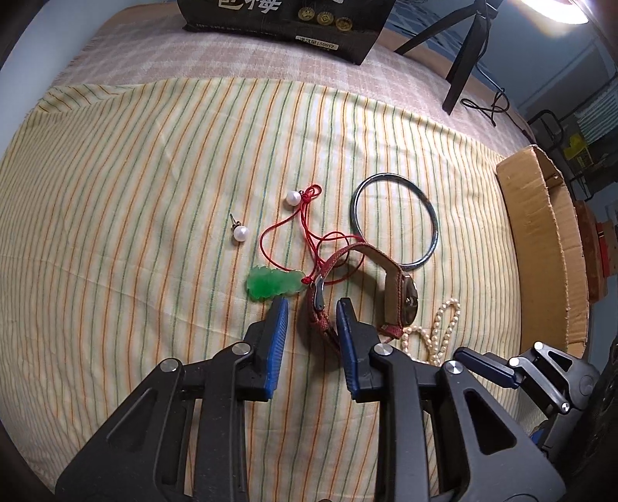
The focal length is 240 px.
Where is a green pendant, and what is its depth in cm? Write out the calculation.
Location: (267, 283)
Edges: (246, 284), (301, 279)
Size in the image = sqrt((301 - 246)**2 + (284 - 279)**2) = 55 px
Physical size ~ 3.0 cm
Depth = focal length * physical size / size in the image = 240 * 3.0 / 55 = 13.1 cm
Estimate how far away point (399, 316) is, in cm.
12.0
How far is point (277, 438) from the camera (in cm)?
10.1
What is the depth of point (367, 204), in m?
0.153
